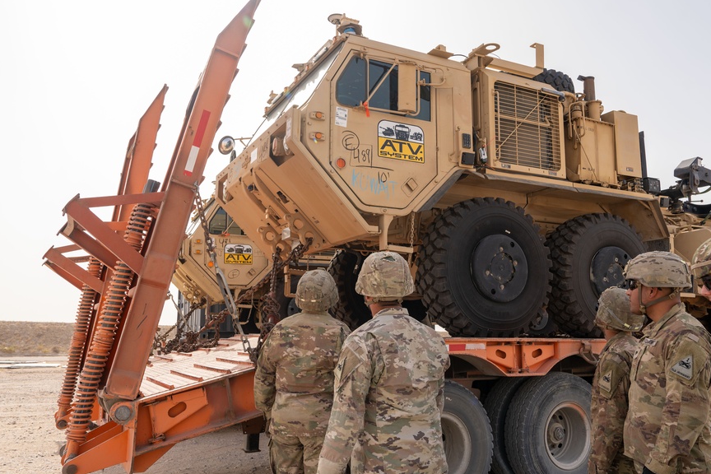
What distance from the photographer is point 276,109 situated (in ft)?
20.1

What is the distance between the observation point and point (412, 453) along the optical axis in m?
2.67

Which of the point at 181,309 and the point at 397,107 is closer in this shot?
the point at 397,107

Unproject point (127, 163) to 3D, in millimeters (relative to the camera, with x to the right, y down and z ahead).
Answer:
(-2150, -696, 5654)

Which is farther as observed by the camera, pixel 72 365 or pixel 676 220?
pixel 676 220

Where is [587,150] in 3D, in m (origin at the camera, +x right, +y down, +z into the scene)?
(2.51, -0.94, 6.25)

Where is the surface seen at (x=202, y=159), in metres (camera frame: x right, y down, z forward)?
(-1.11, -0.57, 4.33)

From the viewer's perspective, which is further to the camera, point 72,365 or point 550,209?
point 550,209

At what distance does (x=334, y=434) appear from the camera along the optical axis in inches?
103

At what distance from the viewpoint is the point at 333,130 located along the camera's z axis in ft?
15.7

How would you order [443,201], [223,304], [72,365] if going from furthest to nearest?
[223,304] > [443,201] > [72,365]

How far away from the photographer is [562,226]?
20.0 feet

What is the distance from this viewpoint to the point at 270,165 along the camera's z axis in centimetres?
499

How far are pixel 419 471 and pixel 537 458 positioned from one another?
269 cm

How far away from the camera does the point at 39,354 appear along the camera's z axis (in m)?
23.4

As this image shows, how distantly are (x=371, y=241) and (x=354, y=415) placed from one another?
117 inches

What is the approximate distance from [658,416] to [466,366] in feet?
7.68

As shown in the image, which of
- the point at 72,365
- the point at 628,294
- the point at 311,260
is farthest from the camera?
the point at 311,260

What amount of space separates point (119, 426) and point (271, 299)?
1.43 meters

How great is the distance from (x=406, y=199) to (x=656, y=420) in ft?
9.08

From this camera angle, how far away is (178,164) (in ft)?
13.9

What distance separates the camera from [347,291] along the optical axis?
6708mm

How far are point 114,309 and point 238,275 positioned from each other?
272 inches
